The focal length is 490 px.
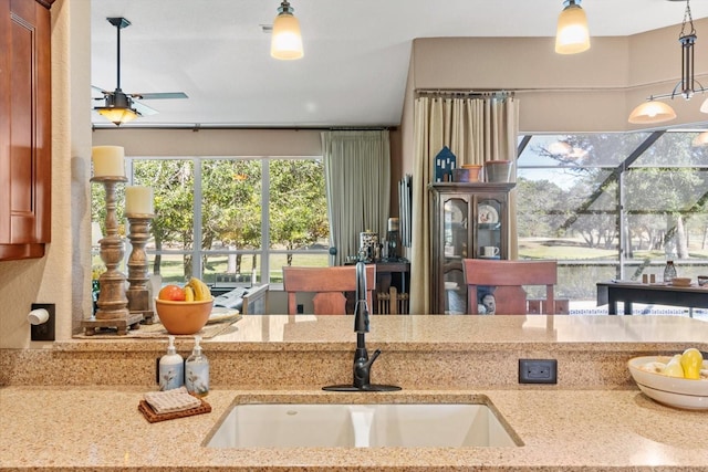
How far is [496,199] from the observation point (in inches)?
157

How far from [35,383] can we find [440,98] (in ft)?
12.2

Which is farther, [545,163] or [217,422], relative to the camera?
[545,163]

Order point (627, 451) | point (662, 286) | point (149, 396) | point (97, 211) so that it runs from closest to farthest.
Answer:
point (627, 451) → point (149, 396) → point (662, 286) → point (97, 211)

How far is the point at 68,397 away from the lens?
125 centimetres

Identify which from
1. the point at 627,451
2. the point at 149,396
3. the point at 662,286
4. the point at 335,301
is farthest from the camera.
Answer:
the point at 662,286

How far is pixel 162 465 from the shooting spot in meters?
0.90

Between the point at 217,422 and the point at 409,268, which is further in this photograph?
the point at 409,268

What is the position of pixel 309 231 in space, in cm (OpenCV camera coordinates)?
(-60, -6, 657)

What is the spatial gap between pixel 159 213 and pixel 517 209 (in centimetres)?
467

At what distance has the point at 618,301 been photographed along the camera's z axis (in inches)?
158

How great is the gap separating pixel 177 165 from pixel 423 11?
4201 mm

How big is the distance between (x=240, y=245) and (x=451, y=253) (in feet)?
11.5

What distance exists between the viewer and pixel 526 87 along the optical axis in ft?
14.3

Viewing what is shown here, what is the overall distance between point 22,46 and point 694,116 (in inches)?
191

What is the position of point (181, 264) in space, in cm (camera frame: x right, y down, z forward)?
(-233, 39, 666)

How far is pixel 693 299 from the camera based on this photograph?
3.76 metres

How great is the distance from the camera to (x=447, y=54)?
4262 millimetres

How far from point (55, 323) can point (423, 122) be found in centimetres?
348

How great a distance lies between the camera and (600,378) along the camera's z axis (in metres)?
1.35

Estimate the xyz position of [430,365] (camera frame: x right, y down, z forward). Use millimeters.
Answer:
(213, 359, 1361)

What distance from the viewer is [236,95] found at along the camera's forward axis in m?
5.34

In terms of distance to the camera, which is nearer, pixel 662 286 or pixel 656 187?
pixel 662 286
